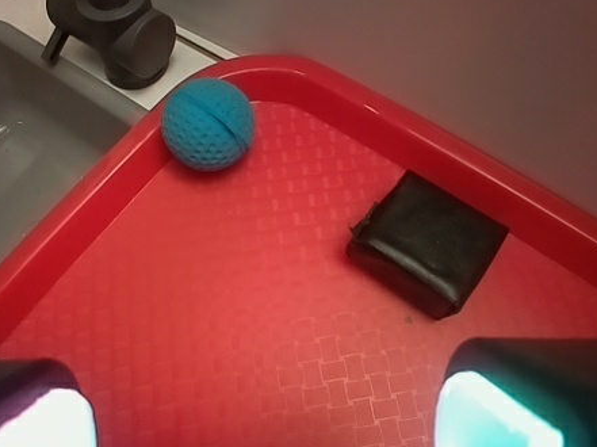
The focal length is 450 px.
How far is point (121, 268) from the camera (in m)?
0.195
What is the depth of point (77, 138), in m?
0.279
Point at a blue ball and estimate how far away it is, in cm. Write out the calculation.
Pixel: (207, 123)
Opposite edges: (208, 77), (208, 171)
Size in pixels = 171 − 77 = 94 px
Physical size ≈ 4.0 cm
Depth = focal length × physical size ÷ size in pixels = 450 × 4.0 ÷ 94 = 19.1 cm
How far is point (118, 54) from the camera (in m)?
0.216
